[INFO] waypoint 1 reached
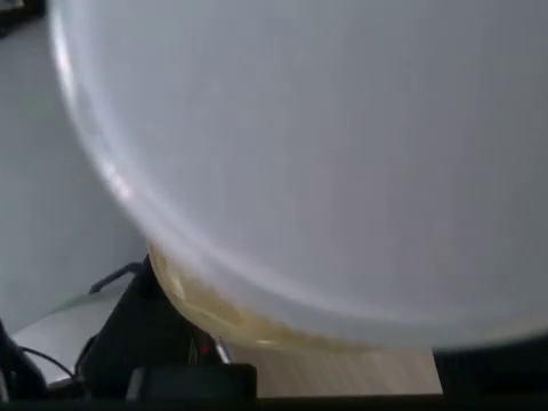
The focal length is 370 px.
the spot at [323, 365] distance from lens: 348 millimeters
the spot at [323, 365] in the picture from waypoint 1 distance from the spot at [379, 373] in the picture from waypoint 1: 50 millimeters
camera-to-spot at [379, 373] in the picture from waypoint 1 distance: 339 millimeters
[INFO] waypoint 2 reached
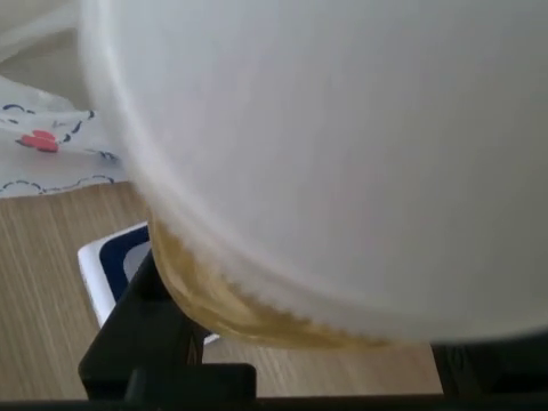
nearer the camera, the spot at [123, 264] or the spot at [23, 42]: the spot at [123, 264]
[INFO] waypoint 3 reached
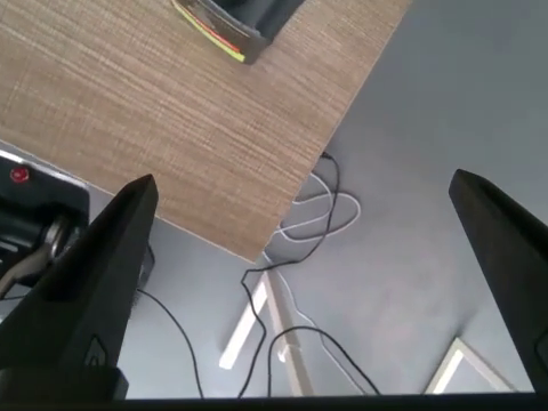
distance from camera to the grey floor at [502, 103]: 1066 millimeters
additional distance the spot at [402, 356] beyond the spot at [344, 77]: 978 millimeters
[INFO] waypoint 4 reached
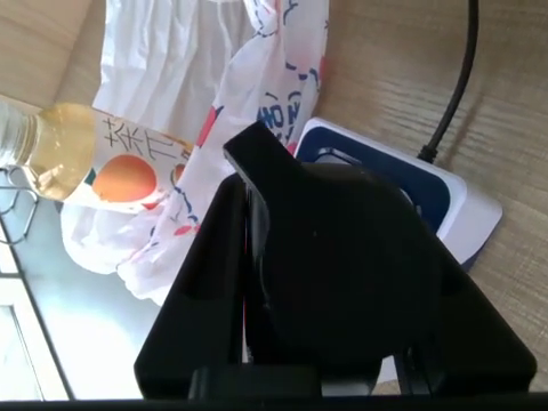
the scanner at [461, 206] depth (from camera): 144 millimeters
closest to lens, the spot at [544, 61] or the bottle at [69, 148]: the spot at [544, 61]
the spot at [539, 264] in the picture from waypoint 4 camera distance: 176 millimeters
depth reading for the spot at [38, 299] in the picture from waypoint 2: 265 millimeters
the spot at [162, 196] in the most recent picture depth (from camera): 279 millimeters
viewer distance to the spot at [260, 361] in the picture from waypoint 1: 363 millimeters
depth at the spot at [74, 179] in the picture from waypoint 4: 236 millimeters
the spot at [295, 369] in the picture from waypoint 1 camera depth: 352 millimeters
